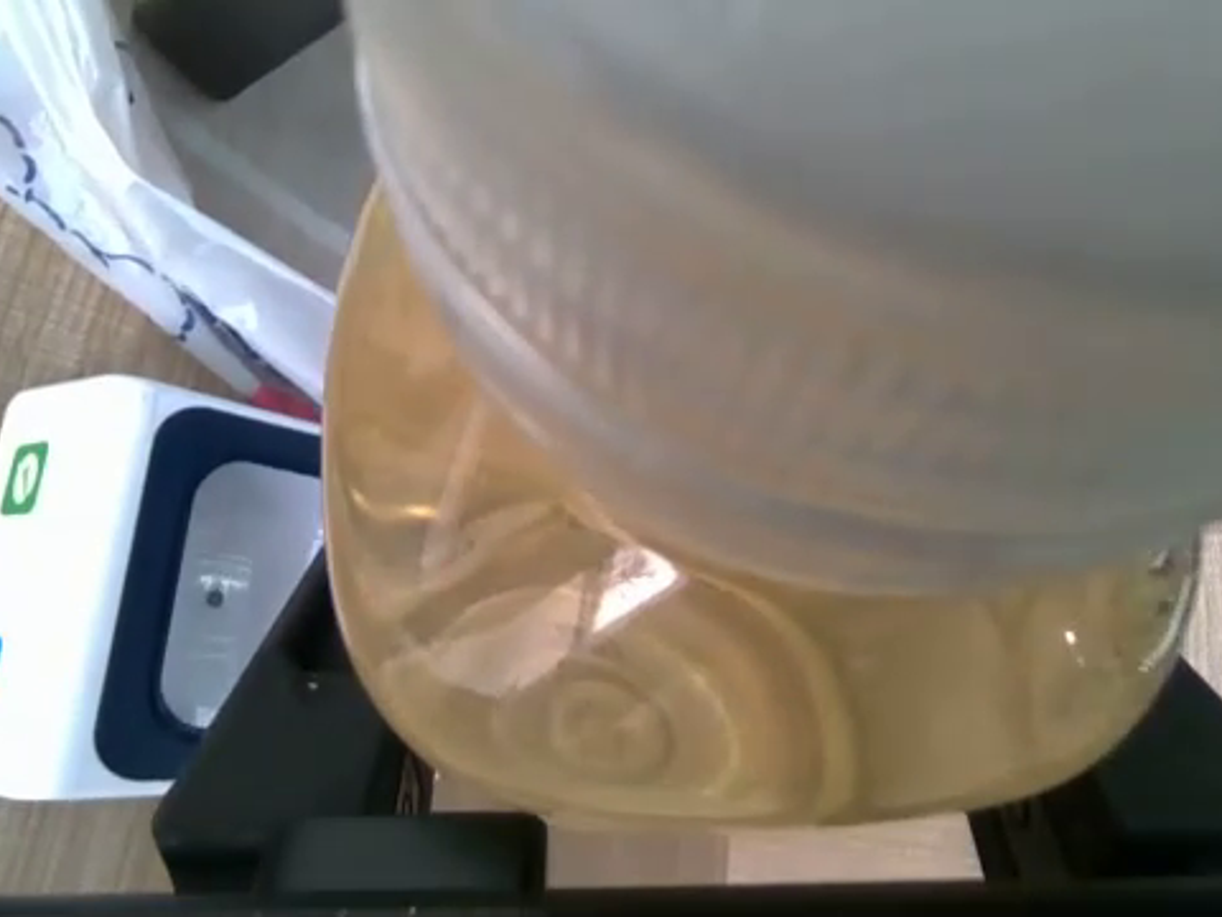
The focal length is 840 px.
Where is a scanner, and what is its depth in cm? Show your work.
Position in the image: (166, 599)
Edges: (79, 798), (185, 391)
Size in the image = √((185 - 79)² + (798 - 391)²) = 421 px
Real size ≈ 9.4 cm
Distance = focal length × real size / size in the image = 840 × 9.4 / 421 = 18.8 cm
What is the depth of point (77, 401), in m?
0.20
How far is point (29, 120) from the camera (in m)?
0.20
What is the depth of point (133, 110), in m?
0.21
